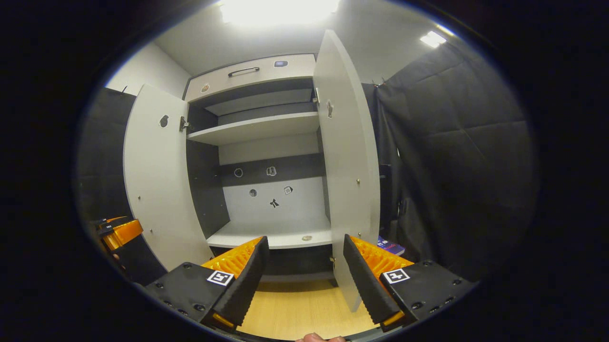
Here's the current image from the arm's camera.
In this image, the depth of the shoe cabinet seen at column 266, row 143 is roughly 25.7 in.
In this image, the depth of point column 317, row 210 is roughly 27.4 in.
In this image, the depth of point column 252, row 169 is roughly 26.1 in.
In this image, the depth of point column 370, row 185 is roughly 6.9 in.
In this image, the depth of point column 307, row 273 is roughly 25.5 in.
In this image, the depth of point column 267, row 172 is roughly 26.4 in.
